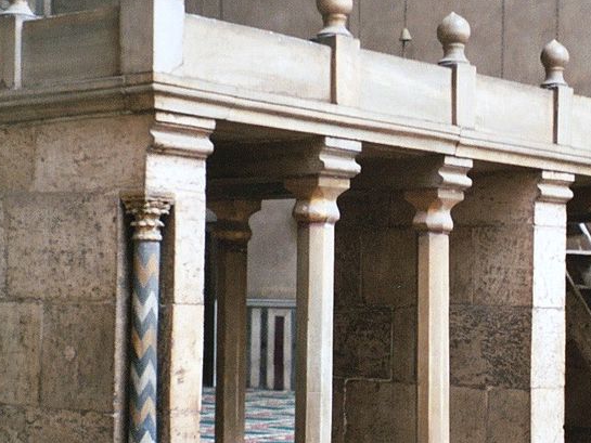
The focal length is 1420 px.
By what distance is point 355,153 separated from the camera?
614cm

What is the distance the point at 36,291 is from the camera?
573 centimetres

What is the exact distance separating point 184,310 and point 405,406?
247cm

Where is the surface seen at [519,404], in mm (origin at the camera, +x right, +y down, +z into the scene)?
(1156, 945, 7243)

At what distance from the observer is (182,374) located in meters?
5.47

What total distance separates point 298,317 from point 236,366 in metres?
1.38

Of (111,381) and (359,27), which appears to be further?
(359,27)

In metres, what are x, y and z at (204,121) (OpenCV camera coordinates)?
(-0.34, -0.38, 5.45)

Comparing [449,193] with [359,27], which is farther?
[359,27]

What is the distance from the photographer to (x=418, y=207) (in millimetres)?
6770

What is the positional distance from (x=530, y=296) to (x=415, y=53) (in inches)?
391

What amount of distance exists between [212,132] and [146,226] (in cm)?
54

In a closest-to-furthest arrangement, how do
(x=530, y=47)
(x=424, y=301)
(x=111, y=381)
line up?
1. (x=111, y=381)
2. (x=424, y=301)
3. (x=530, y=47)

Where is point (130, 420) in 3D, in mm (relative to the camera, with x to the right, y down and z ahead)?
(-617, 750, 5385)

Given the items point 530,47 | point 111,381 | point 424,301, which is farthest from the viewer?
point 530,47

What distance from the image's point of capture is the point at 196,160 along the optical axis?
5.52 meters

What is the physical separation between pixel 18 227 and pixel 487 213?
8.67ft

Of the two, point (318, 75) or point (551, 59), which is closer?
point (318, 75)

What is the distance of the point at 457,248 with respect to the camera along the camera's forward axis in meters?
7.52

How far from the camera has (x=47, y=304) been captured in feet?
18.7

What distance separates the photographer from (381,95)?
6.28 meters

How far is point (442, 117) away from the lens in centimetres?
660

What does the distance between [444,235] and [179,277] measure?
67.0 inches
